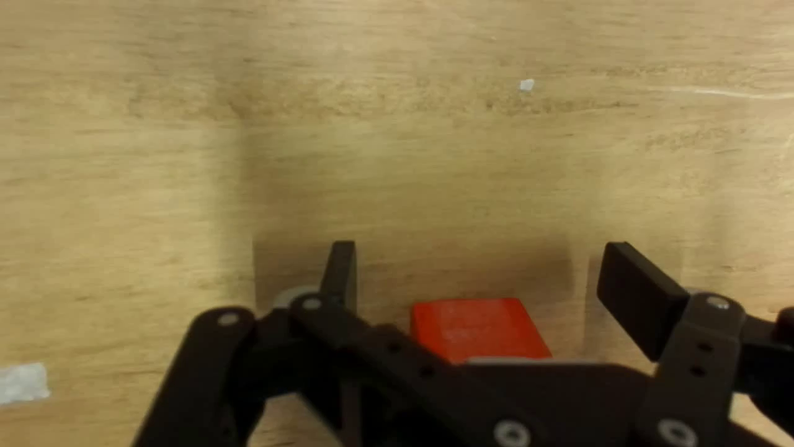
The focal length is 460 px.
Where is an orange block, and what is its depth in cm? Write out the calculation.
Position in the image: (475, 326)
Opposite edges: (411, 332), (535, 327)
Apparent size = √((535 − 411)² + (332 − 327)²) = 124 px
Actual size ≈ 4.2 cm
Depth = focal length × actual size / apparent size = 460 × 4.2 / 124 = 15.6 cm
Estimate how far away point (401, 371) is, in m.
0.08
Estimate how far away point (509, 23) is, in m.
0.16
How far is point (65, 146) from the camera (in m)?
0.15
